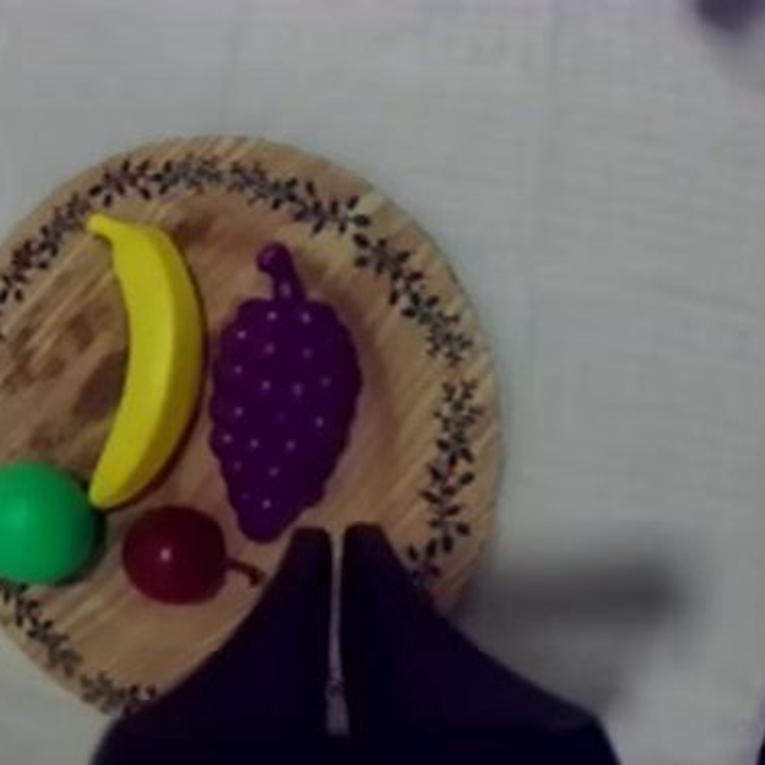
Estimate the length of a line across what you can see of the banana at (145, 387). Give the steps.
True span ~ 13.5 cm
Opposite edges: (145, 226), (145, 487)
Span in the image = 487 - 226 = 261 px
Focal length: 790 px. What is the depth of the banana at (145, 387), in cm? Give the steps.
Distance from the camera = focal length * true span / span in the image = 790 * 13.5 / 261 = 40.9 cm
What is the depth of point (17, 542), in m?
0.38
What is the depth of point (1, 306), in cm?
44.0
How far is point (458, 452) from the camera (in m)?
0.37
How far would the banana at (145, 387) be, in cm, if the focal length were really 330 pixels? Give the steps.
Distance from the camera = focal length * true span / span in the image = 330 * 13.5 / 261 = 17.1 cm
